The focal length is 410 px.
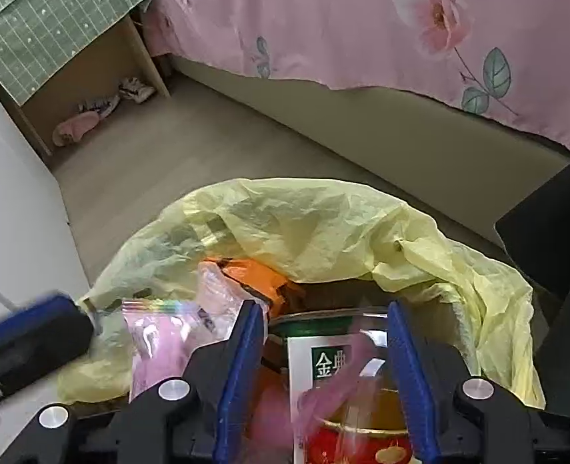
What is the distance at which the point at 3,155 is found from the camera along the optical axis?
3.027ft

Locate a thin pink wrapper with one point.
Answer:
(331,395)

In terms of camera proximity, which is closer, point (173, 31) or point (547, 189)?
point (547, 189)

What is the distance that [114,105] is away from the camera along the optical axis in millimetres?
1684

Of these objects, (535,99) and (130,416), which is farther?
(535,99)

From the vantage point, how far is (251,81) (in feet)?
3.445

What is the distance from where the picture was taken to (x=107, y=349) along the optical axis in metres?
0.203

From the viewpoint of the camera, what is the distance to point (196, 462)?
6.7 cm

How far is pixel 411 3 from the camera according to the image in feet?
1.498

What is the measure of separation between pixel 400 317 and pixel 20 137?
152.7 cm

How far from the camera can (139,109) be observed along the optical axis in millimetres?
1604

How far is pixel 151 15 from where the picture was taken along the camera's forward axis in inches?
51.32

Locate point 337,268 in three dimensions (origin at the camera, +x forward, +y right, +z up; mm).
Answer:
(197, 25, -17)

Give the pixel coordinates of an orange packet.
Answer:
(251,275)

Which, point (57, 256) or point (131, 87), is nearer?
point (57, 256)

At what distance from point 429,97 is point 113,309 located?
517 mm

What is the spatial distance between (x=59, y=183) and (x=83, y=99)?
1.422 feet

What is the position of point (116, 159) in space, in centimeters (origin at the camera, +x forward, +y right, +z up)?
(140.6, -62.1, 25.4)

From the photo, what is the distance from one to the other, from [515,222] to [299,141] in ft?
2.537
